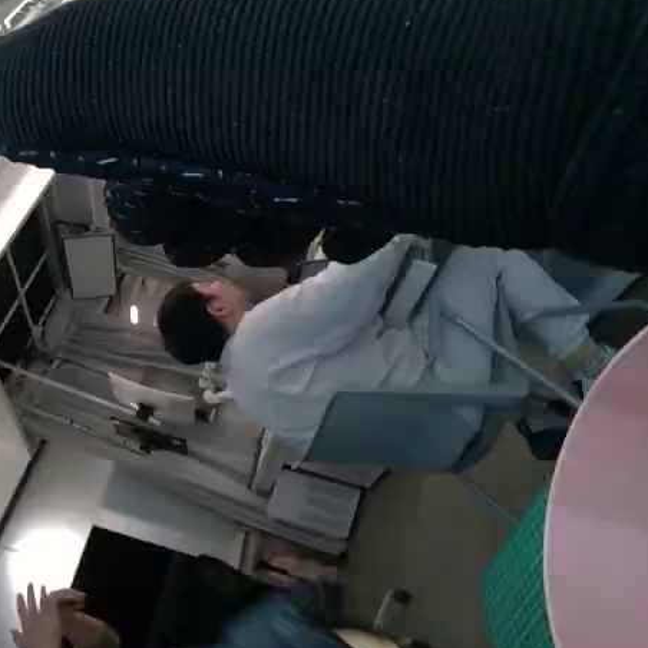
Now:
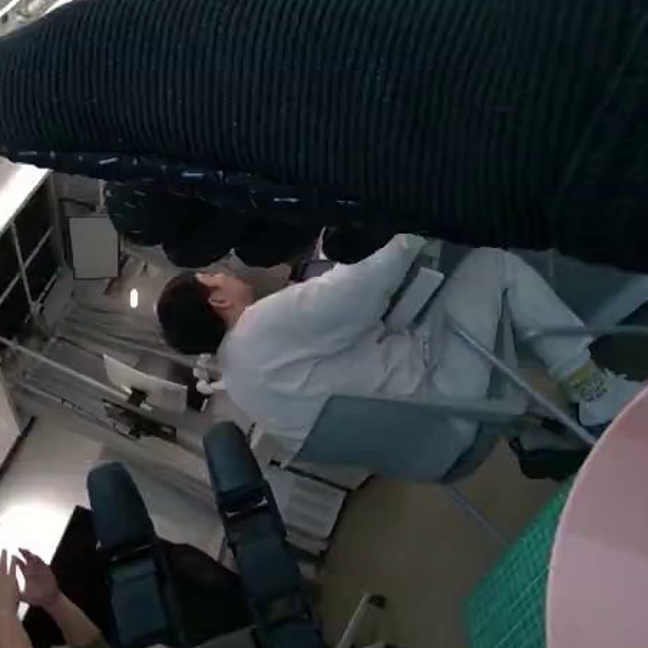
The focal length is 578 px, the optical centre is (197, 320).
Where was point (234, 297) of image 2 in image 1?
[233, 304]
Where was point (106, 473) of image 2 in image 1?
moved
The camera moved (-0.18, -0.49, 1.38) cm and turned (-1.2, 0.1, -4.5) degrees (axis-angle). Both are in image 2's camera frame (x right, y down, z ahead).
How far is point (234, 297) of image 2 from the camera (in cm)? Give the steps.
In image 1: (233, 304)
Lens distortion: small
Without the rotation = (233, 304) rotated by (1.2, -0.1, 4.5) degrees = (234, 295)
Parallax in y = 295 - 297 = -2 px, too small to triangulate
Depth by eye ~ 117.0 cm
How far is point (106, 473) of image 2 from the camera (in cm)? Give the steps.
In image 1: it moved, so can't triangulate
Depth by eye ~ 15.5 cm
